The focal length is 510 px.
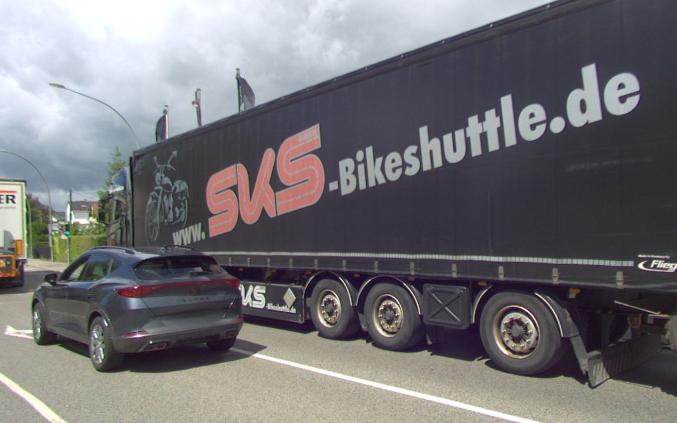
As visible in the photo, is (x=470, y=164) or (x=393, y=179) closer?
(x=470, y=164)

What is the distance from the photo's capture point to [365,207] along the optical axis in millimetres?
7401

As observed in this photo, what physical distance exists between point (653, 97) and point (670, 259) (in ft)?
4.79

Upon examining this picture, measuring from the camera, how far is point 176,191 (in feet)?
39.8

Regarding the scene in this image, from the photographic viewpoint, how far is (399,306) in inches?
274

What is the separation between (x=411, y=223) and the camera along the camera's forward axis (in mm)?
6855

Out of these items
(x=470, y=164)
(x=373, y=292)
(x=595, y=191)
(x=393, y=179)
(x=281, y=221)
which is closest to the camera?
(x=595, y=191)

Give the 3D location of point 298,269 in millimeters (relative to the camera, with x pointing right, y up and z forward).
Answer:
(-663, -945, 8628)

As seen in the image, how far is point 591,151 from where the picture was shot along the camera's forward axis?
5.13m

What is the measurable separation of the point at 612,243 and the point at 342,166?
159 inches

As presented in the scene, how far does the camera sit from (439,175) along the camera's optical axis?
6.51 m

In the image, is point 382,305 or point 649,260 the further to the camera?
point 382,305

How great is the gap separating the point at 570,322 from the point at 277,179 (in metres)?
5.55

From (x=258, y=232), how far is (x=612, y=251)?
6221mm

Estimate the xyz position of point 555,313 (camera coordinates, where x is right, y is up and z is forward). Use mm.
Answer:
(2317, -1055, 5344)

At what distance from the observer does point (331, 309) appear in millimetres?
8120

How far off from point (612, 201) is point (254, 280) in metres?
4.19

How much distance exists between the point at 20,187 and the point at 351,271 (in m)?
15.6

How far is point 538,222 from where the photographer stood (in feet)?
17.8

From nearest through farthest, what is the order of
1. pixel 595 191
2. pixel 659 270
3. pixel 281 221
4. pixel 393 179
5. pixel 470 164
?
pixel 659 270 → pixel 595 191 → pixel 470 164 → pixel 393 179 → pixel 281 221

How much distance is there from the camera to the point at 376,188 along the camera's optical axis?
7340 millimetres

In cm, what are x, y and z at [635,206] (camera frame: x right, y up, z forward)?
(279, 4, 472)

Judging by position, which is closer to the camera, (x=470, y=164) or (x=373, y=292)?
(x=470, y=164)
